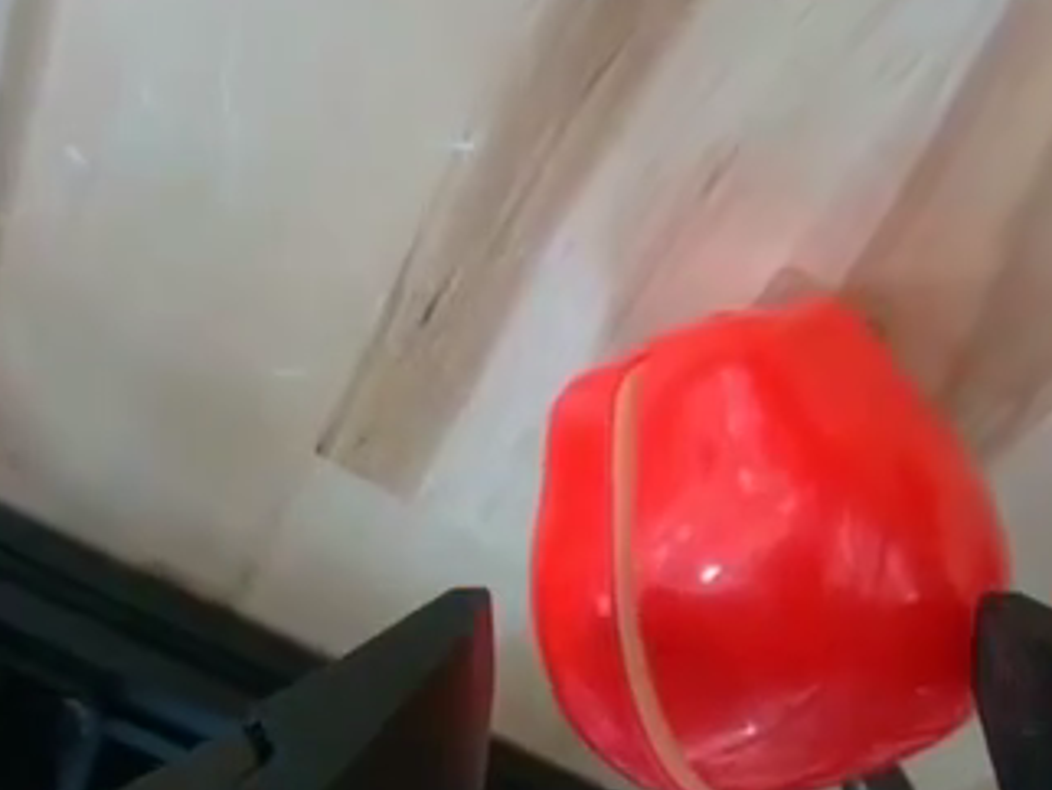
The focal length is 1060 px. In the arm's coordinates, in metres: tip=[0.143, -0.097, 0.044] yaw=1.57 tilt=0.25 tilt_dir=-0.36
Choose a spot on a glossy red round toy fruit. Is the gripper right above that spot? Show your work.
Glossy red round toy fruit: at (772, 553)
Where the gripper would land: (738, 589)
Gap right in the image ≈ 0.003 m
Gap up in the image ≈ 0.003 m
Image right, in the arm's axes = (cos(yaw), sin(yaw)) = (cos(1.57), sin(1.57)) = (0.001, 1.000)
Image up, in the arm's axes = (-sin(yaw), cos(yaw)) = (-1.000, 0.001)
Move = gap right * image right + gap up * image up = 0.003 * (0.001, 1.000) + 0.003 * (-1.000, 0.001) = (-0.003, 0.003) m
Target = tip + move = (0.143, -0.097) + (-0.003, 0.003) = (0.140, -0.094) m
Length of the move = sqrt((-0.003)^2 + 0.003^2) = 0.004 m
Lined up (within 0.02 m)? 0.004 < 0.02, so yes
